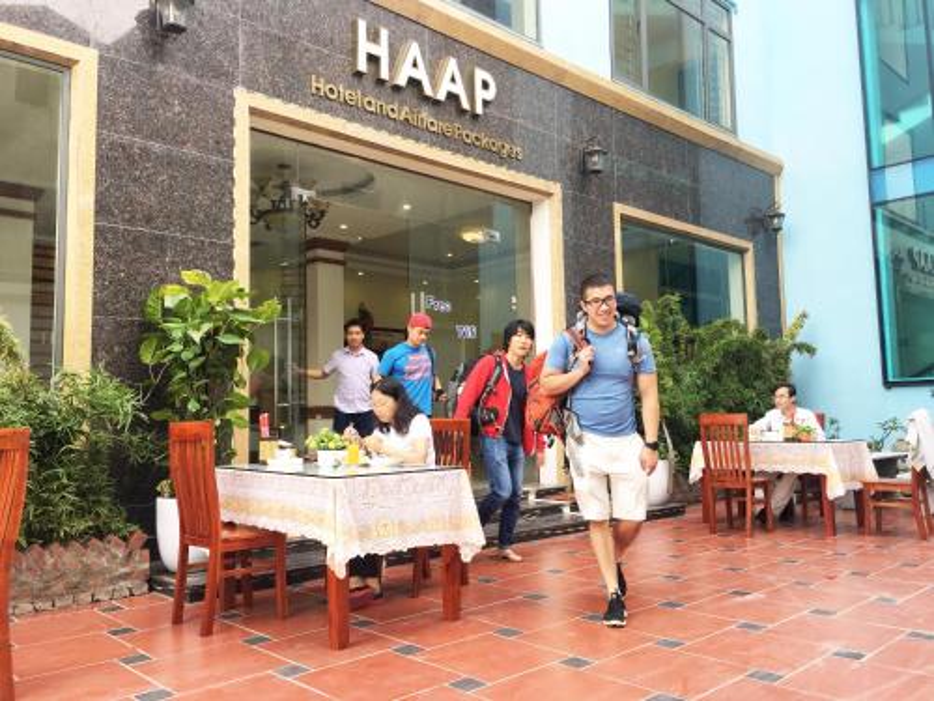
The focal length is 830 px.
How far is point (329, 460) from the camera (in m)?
4.07
